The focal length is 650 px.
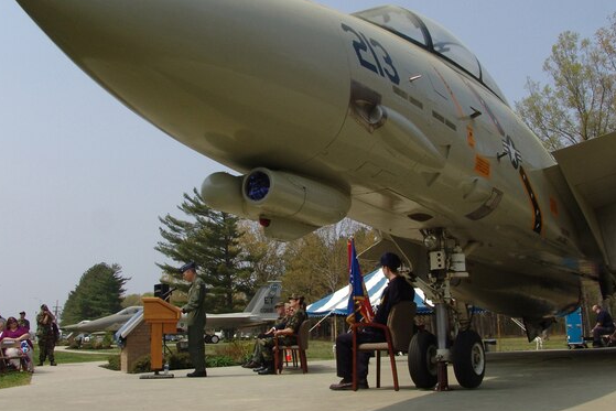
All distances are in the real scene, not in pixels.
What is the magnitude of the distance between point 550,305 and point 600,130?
16.5 meters

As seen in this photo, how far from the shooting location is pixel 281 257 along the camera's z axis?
55.6 metres

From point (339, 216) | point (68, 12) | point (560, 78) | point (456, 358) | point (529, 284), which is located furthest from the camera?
point (560, 78)

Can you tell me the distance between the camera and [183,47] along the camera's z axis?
378 cm

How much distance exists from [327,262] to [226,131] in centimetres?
3834

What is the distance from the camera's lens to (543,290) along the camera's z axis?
10.2 m

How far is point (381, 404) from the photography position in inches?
210

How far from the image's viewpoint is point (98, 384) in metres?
8.81

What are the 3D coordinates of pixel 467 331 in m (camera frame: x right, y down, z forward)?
(1.57, 1.23, 6.35)

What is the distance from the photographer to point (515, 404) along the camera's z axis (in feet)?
16.3

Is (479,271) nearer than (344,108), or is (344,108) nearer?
(344,108)

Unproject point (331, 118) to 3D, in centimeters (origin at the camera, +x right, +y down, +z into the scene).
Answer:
(16, -61, 455)

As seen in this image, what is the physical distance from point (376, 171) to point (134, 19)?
7.57 feet

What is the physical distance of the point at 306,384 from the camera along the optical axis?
7.77m

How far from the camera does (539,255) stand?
8428mm

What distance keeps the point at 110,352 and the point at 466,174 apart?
30.4 metres

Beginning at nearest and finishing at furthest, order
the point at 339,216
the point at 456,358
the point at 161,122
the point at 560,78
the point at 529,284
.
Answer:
the point at 161,122 → the point at 339,216 → the point at 456,358 → the point at 529,284 → the point at 560,78

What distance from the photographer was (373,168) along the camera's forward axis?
5163 millimetres

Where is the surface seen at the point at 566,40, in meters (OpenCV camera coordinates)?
(10.43, -6.66, 25.77)

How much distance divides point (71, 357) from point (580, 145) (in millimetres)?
20974

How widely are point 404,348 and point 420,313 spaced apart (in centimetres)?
1263

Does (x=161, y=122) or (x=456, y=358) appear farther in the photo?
(x=456, y=358)

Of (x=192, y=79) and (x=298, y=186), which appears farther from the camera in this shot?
(x=298, y=186)
